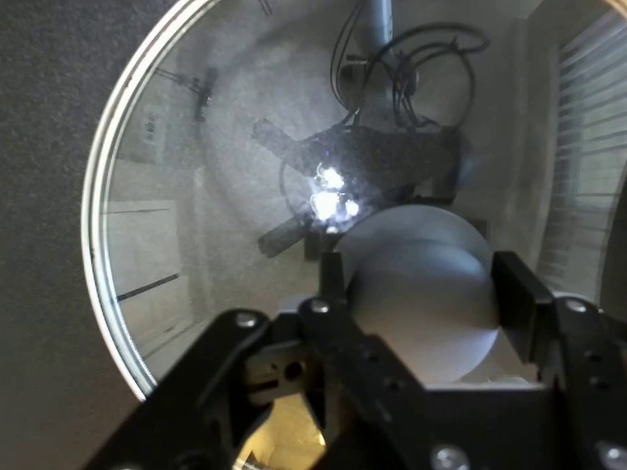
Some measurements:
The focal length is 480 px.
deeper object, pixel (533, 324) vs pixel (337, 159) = pixel (337, 159)
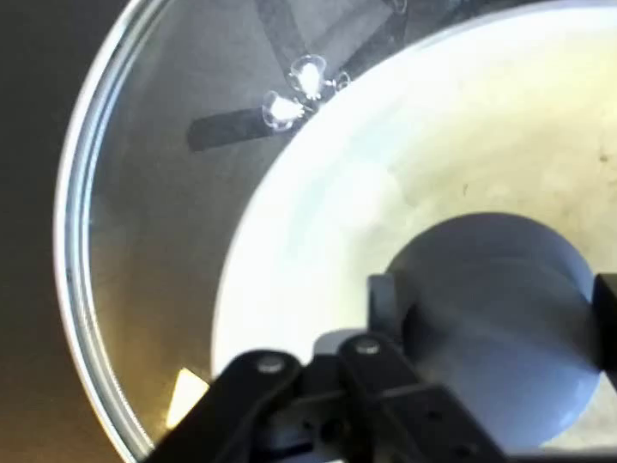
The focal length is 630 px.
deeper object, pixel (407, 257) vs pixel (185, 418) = pixel (407, 257)
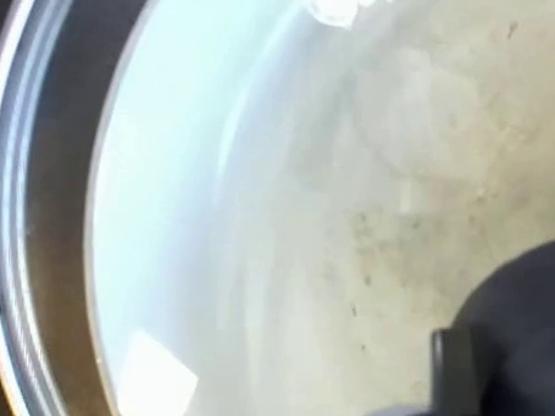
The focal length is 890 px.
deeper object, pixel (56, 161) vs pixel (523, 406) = pixel (56, 161)
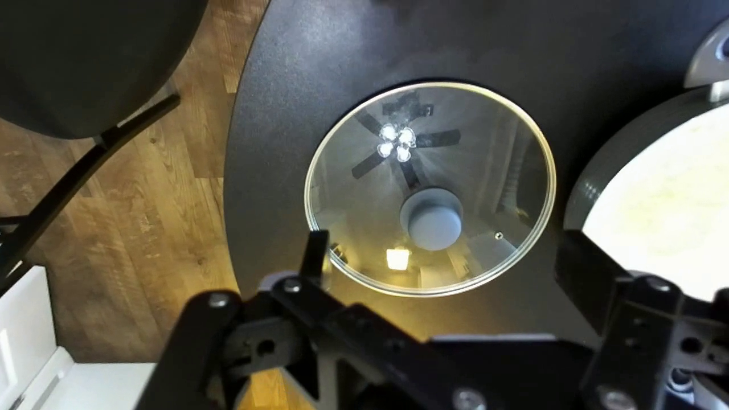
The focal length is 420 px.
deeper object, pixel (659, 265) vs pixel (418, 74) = pixel (659, 265)
